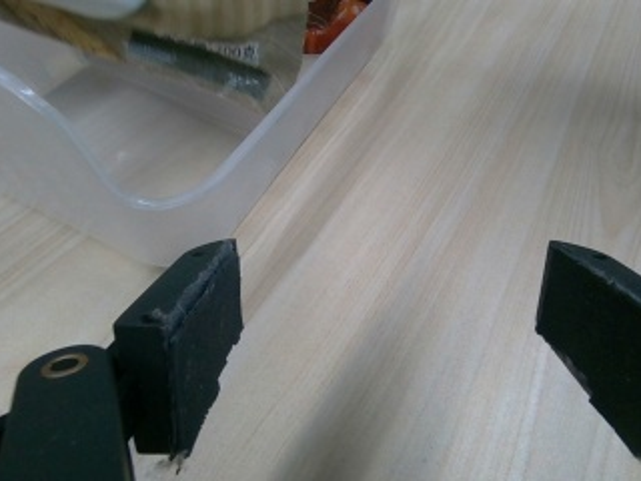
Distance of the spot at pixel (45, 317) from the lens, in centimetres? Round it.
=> 16 cm.
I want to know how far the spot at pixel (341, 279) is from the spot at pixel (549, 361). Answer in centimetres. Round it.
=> 9 cm.
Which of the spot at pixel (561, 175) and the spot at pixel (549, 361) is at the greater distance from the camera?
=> The spot at pixel (561, 175).
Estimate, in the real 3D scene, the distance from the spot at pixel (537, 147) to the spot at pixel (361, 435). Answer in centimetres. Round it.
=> 18 cm.
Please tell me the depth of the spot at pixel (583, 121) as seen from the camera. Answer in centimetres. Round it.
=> 25 cm.
